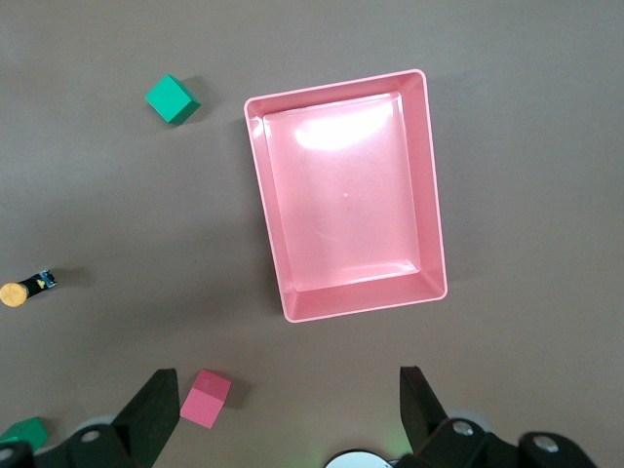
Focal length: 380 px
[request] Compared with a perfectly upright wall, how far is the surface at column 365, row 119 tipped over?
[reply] ~90 deg
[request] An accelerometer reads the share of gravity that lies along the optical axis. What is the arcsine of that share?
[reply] ~78 deg
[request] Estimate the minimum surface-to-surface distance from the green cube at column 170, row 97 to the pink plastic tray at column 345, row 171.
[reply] ~8.3 cm
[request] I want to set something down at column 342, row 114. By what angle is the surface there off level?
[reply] ~0 deg
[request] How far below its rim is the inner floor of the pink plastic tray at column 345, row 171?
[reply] ~9.1 cm
